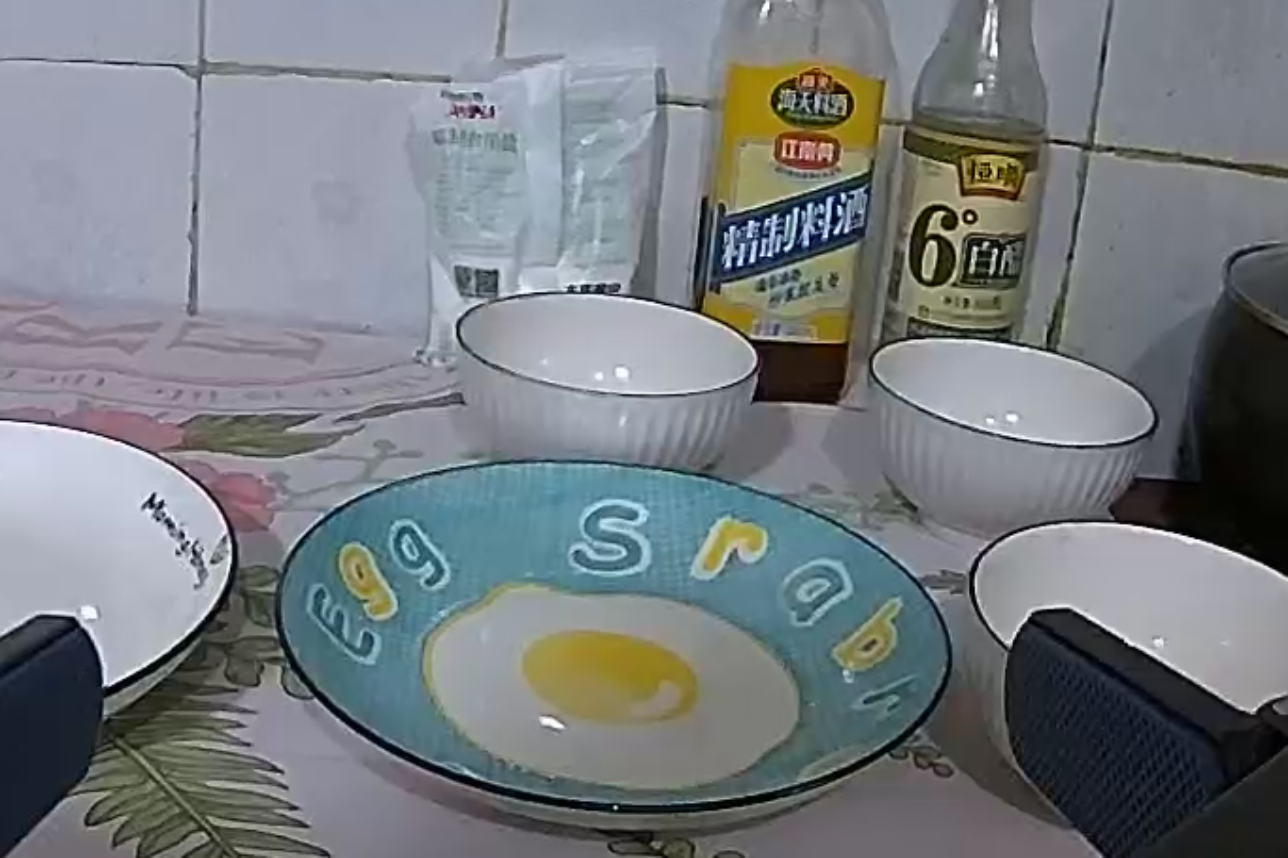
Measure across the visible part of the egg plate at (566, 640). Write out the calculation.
Real size: about 19.4 cm
Edges: (280, 621), (947, 670)
Apparent size = sqrt((947 - 280)^2 + (670 - 621)^2) = 669 px
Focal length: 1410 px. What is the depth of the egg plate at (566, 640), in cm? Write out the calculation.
Distance from the camera = focal length * real size / apparent size = 1410 * 19.4 / 669 = 40.9 cm
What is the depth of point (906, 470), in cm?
52.7
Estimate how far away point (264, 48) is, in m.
0.69
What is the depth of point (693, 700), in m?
0.41
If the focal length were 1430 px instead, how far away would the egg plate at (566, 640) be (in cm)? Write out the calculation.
Distance from the camera = focal length * real size / apparent size = 1430 * 19.4 / 669 = 41.5 cm
